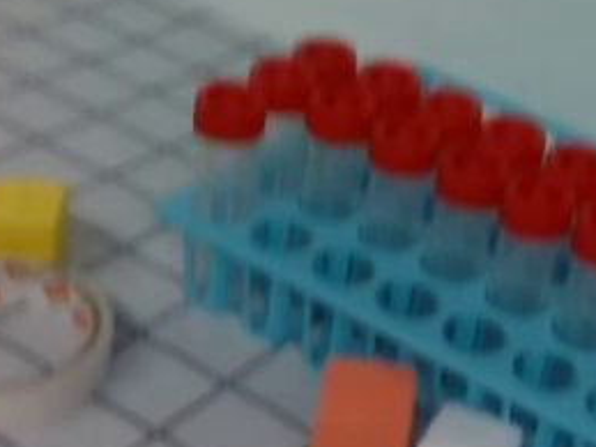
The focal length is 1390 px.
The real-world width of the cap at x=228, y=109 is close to 1.1 inches.
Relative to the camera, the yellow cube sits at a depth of 22.1 inches.
